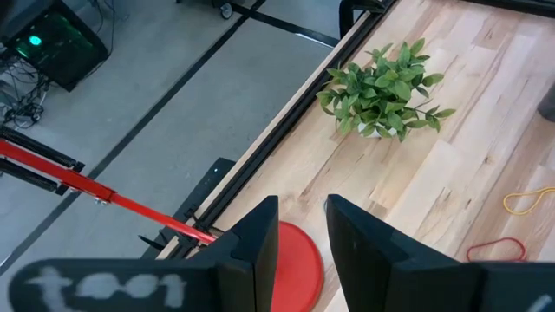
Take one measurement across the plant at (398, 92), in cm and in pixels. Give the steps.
Actual span ~ 15.4 cm
Endpoints: (336, 117), (442, 76)
Span in the image = sqrt((442 - 336)**2 + (117 - 76)**2) = 114 px
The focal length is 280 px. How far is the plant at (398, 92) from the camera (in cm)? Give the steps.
Depth = focal length * actual span / span in the image = 280 * 15.4 / 114 = 37.8 cm
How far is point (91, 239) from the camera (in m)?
1.596
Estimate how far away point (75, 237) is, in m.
1.630
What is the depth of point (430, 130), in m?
0.471
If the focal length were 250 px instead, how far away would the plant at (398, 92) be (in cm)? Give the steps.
Depth = focal length * actual span / span in the image = 250 * 15.4 / 114 = 33.8 cm
